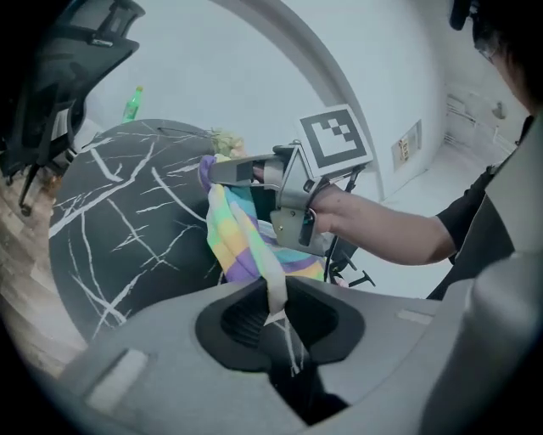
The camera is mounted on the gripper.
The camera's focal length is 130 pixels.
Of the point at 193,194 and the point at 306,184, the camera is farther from the point at 193,194.
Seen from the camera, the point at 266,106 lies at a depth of 68.1 centimetres.
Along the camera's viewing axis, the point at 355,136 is 9.8 centimetres out.
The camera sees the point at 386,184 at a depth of 124.9 centimetres.
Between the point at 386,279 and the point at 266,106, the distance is 212.5 centimetres.
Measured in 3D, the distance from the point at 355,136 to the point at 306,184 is 6.7 centimetres.
